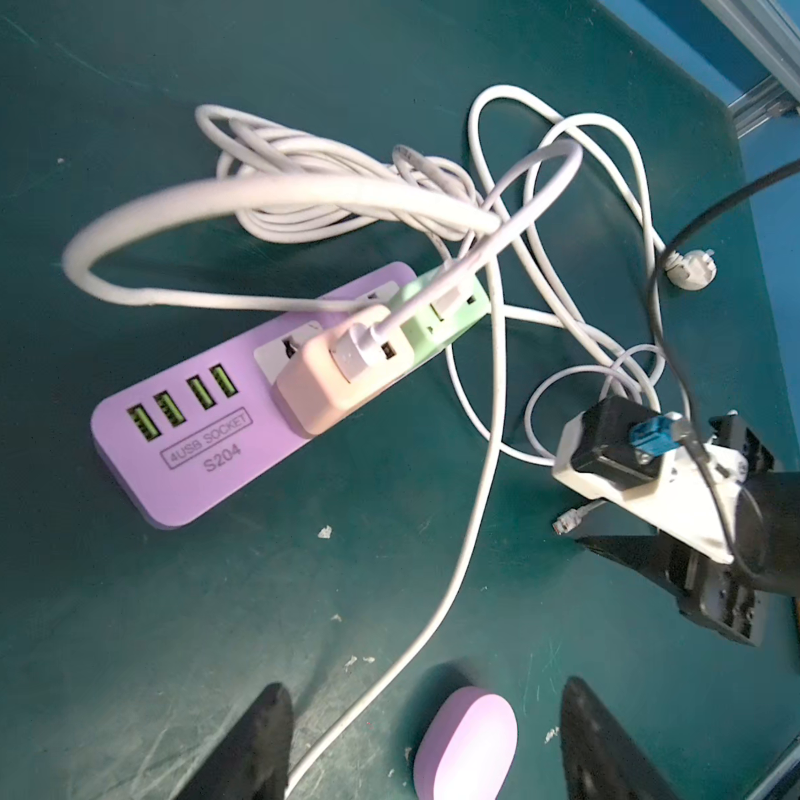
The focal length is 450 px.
Before grasping the purple case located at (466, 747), what lateral and vertical alignment move is needed? Tell me briefly.
=> Shift 20 millimeters to the right and 135 millimeters down.
For the fingers to point straight at the purple power strip, how much horizontal and vertical travel is needed? Tell me briefly.
=> Correction is 79 millimeters to the left and 10 millimeters up.
How long is a straight line from the fingertips to the peach charger? Tell me briefly.
=> About 90 millimeters.
Along the approach direction, how far is the purple power strip past the fingertips? Tell me briefly.
=> Around 84 millimeters to go.
How much approach distance remains between the fingertips and the purple case? Tell me briefly.
=> Around 68 millimeters to go.
